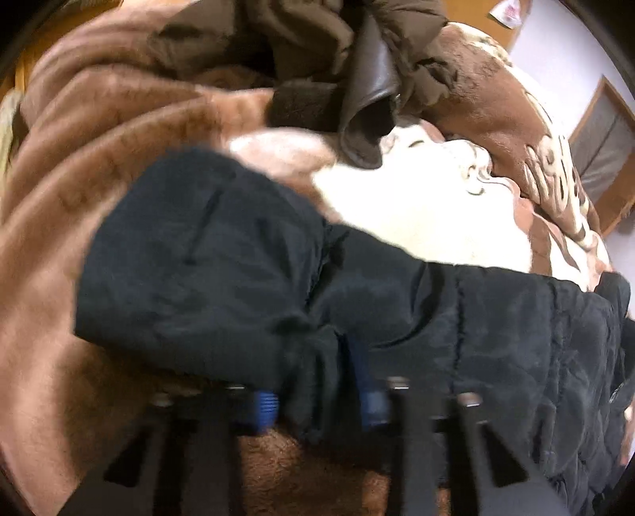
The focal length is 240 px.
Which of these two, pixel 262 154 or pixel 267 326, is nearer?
pixel 267 326

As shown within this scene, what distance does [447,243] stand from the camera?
180 millimetres

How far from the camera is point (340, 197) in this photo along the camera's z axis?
182mm

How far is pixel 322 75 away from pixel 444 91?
0.669 feet

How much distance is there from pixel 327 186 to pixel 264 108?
6.02 inches

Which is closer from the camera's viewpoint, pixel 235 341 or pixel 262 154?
pixel 235 341

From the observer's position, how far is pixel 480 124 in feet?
1.013

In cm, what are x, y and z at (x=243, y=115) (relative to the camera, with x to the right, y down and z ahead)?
(-7.6, -17.1, 21.8)

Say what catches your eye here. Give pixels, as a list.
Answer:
- sleeve (317, 47)
- brown blanket (79, 139)

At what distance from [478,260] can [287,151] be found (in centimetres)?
19.1

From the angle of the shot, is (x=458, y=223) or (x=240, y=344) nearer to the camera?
(x=240, y=344)

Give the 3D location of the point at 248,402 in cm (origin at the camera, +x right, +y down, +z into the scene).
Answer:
(-2.0, 3.9, 6.4)

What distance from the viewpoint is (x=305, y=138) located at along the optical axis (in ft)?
0.685

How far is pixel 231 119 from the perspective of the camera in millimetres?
209

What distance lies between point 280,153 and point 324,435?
20.0 centimetres

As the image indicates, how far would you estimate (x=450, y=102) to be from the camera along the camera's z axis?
12.54 inches

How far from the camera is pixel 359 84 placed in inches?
7.13

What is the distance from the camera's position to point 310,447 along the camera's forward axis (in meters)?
0.076
